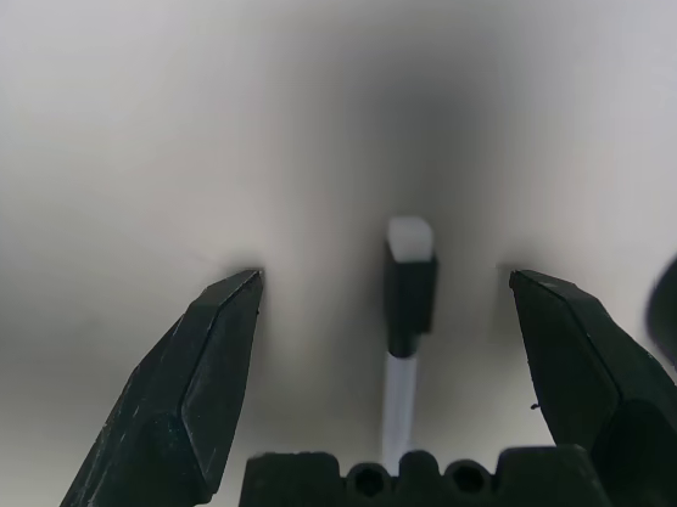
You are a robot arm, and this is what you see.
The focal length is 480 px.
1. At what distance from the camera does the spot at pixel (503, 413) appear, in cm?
~17.1 cm
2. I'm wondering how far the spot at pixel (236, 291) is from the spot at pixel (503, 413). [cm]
~11.4 cm
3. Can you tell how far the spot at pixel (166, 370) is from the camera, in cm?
~8.3 cm
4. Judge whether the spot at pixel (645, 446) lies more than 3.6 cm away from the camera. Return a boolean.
true
